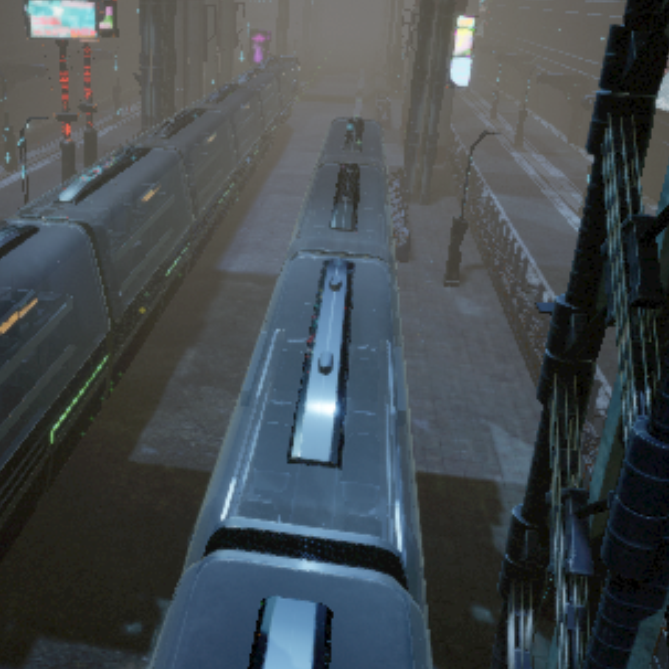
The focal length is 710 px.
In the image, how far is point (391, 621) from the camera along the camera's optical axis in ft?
23.5

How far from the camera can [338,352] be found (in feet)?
32.6

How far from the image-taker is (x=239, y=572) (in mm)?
7018

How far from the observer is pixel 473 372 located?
20.8 metres

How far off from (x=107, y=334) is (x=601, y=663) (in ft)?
40.8

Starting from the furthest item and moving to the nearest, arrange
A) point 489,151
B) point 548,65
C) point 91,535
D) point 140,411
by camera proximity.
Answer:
point 548,65 → point 489,151 → point 140,411 → point 91,535

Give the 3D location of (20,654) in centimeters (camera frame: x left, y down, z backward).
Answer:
(549, 550, -1250)

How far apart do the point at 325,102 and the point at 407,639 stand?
2780 inches

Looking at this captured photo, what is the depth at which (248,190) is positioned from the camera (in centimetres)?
3982

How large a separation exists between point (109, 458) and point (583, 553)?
12.6 metres

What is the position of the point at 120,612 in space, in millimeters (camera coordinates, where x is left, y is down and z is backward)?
(4051, 5111, -13529)

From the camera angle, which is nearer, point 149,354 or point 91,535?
point 91,535

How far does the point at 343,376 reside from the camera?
9.46m

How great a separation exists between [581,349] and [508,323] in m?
15.8

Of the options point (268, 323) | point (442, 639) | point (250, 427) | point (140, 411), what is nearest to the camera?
point (250, 427)

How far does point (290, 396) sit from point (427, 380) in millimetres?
8889

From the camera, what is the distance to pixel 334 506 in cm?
1030

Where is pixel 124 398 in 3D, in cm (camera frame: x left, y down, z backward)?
(597, 175, -1977)

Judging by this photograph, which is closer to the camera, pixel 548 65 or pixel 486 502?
pixel 486 502

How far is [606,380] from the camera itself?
21056 mm

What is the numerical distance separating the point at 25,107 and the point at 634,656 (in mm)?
49749

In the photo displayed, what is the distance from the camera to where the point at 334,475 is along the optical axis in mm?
10895
